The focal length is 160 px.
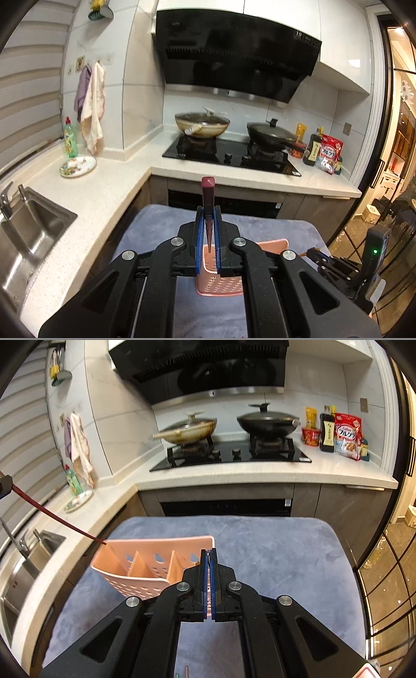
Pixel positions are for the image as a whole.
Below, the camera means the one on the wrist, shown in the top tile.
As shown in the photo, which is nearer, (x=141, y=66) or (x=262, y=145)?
(x=141, y=66)

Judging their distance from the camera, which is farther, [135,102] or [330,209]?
[330,209]

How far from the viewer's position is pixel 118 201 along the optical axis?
0.449 meters

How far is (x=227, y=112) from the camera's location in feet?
3.702

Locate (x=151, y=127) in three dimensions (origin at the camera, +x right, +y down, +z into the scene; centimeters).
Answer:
(-37.5, -27.0, 99.2)

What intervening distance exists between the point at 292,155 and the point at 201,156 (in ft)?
2.338

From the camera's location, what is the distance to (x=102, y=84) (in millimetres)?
515

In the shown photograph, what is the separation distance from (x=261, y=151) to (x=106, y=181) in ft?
2.790

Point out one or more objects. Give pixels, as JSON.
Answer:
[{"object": "dark red chopstick", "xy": [208, 205]}]

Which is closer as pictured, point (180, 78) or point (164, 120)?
point (180, 78)

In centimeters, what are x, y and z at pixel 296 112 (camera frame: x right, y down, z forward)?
(69.5, -44.4, 108.1)

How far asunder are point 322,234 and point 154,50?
1647 millimetres

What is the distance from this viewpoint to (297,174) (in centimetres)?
78.8

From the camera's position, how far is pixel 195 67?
0.860 metres

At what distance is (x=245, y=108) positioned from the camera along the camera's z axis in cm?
110.1

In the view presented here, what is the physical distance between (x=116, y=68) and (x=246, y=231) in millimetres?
821

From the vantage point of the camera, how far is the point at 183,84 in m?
0.985

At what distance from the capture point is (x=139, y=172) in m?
0.624
